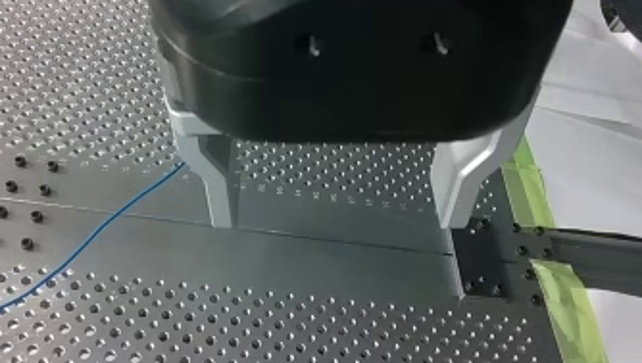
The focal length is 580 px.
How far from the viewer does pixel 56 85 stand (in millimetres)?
629

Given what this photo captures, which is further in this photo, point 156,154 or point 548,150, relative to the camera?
point 548,150

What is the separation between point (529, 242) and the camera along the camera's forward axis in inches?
26.08

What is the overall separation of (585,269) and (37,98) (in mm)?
627

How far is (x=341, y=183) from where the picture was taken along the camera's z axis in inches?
25.43

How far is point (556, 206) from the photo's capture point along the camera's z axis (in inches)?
28.06

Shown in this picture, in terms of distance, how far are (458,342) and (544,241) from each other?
0.186 m

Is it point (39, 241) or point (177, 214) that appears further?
point (177, 214)

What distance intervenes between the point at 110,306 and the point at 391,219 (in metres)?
0.300

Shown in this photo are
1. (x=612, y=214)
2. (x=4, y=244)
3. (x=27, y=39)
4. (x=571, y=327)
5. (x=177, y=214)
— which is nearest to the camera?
(x=4, y=244)

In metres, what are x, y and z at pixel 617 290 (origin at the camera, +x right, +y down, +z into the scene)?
(0.328, 0.122, 0.663)

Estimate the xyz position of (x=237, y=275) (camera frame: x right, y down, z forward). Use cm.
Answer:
(-7.8, 8.8, 54.3)

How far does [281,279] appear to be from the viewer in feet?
1.811

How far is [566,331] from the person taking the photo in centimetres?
59.8

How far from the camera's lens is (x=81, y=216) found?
538mm

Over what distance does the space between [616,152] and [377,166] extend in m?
0.357

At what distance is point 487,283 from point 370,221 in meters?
0.135

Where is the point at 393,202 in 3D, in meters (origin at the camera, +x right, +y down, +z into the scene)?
(0.079, 0.023, 0.648)

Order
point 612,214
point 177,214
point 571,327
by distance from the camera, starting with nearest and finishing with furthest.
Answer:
1. point 177,214
2. point 571,327
3. point 612,214

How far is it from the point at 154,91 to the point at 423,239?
0.343 metres

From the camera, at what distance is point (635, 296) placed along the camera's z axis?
0.652 metres

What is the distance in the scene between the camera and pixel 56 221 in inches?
20.77

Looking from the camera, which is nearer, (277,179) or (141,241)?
(141,241)
